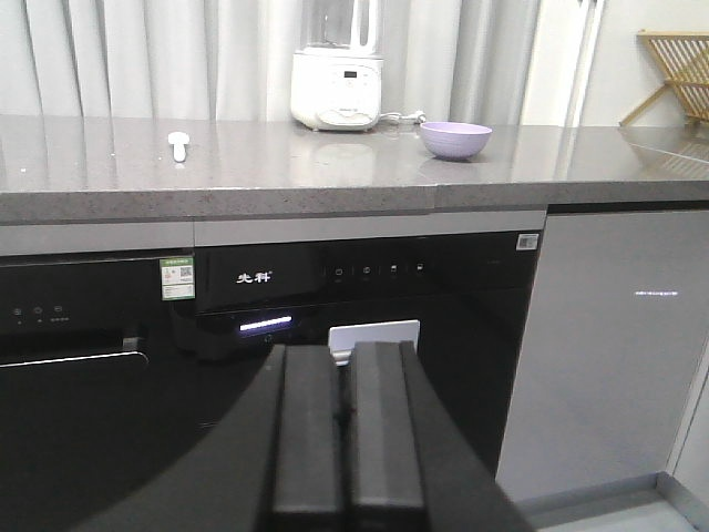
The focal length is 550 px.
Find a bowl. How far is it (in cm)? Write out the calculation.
Position in the image: (459, 141)
Edge pixels: (422, 140), (487, 140)
Span in pixels = 487 − 422 = 65 px
Physical span ≈ 12.0 cm
Distance from the camera = focal length × physical span ÷ span in pixels = 550 × 12.0 ÷ 65 = 101.5 cm
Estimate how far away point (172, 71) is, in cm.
131.1
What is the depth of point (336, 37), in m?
1.281
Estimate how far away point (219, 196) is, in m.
0.778
